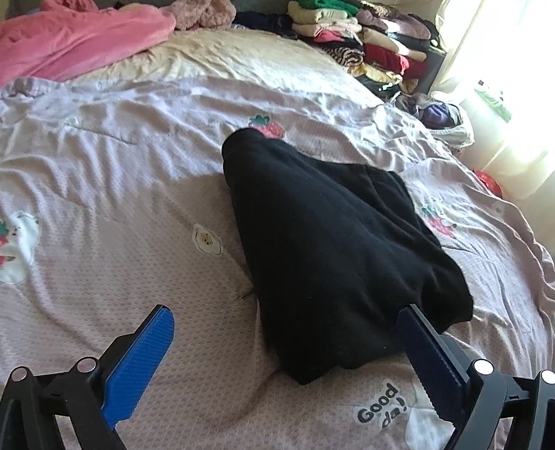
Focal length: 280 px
The surface at (453, 263) — depth? Round it.
~21cm
The surface at (152, 425) — depth? Round it.
~13cm
The surface at (51, 173) — depth? Round it.
~23cm
The surface at (409, 139) — depth? Round it.
~52cm
The surface at (489, 76) — depth? Round it.
~126cm
The surface at (433, 135) — depth? Round it.
~129cm
Checking: how far is the surface at (465, 244) from my camera right now? Round it.
~34cm
